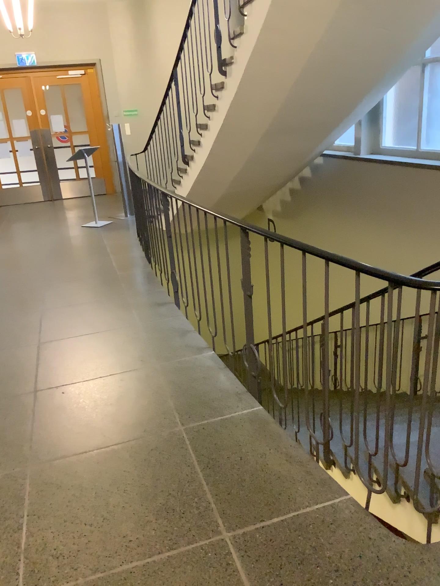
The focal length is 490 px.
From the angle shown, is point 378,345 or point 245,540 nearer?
point 245,540

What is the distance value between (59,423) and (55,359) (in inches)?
30.0

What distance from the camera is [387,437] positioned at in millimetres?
2123

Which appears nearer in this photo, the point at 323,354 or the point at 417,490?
the point at 417,490

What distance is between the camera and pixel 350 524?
170 cm

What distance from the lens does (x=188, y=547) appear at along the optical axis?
1.67 meters

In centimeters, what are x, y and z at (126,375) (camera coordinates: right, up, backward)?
(-54, -52, -284)

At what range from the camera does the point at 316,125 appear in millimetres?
4578

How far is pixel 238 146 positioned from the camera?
478 cm

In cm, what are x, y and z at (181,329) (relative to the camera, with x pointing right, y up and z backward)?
(-26, -30, -336)

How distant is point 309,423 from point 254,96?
8.60 feet

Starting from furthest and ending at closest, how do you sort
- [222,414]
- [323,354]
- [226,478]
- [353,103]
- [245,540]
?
[353,103], [222,414], [323,354], [226,478], [245,540]

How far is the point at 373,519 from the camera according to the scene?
1738mm

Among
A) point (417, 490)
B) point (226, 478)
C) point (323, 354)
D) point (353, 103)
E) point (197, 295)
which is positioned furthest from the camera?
point (353, 103)

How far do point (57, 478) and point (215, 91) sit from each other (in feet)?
11.4

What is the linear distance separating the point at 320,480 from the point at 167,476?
2.04 ft

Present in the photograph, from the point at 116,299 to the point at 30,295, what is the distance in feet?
2.87

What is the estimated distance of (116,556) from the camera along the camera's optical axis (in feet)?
5.43

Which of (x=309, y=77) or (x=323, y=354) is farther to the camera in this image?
(x=309, y=77)

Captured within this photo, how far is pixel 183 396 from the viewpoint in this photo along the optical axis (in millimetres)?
2588

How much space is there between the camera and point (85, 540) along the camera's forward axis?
1.73 metres

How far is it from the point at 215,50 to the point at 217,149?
40.1 inches

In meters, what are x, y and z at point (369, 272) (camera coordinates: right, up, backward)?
(0.55, 0.05, -1.78)
